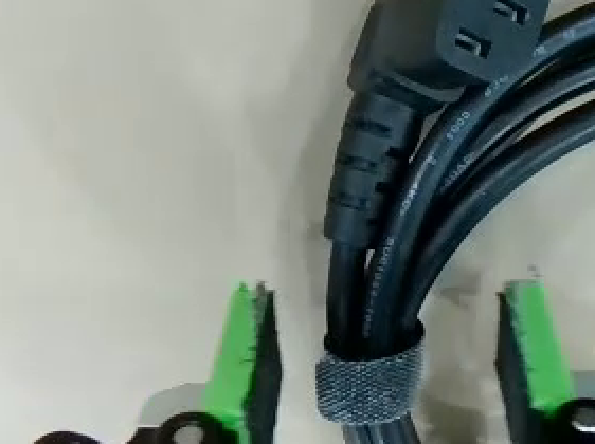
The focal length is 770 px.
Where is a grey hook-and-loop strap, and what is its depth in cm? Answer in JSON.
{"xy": [367, 381], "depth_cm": 12.8}
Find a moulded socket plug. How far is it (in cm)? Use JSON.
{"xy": [456, 13], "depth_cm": 10.5}
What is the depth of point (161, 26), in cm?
14.3
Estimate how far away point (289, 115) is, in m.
0.152
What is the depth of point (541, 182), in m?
0.161
